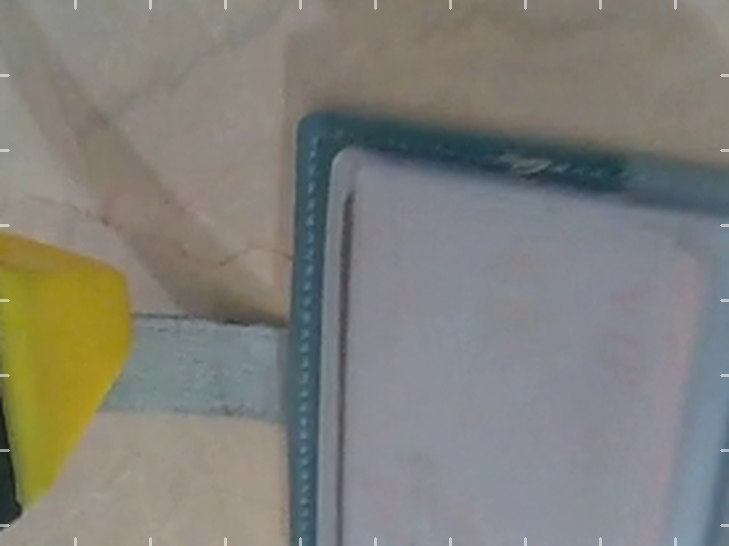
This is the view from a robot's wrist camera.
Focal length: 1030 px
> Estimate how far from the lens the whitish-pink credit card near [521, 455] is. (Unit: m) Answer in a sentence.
That's 0.159 meters.
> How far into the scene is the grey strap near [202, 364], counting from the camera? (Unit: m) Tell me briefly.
Looks like 0.202 meters.
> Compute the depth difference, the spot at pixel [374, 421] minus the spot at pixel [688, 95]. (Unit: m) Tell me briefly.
Around 0.030 meters deeper.
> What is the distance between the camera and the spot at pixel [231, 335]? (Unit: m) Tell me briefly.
Approximately 0.202 meters.
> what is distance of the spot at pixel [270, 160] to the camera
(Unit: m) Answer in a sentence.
The camera is 0.190 meters from the spot at pixel [270, 160].
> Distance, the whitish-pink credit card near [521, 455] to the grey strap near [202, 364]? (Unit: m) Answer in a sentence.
It comes to 0.072 meters.
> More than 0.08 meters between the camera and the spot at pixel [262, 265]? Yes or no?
yes
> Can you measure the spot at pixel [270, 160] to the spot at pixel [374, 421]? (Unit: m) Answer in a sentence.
They're about 0.052 meters apart.
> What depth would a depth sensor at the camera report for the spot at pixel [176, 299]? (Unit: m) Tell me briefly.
Looks like 0.213 meters.
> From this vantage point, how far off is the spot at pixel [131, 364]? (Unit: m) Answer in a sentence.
I'd say 0.207 meters.
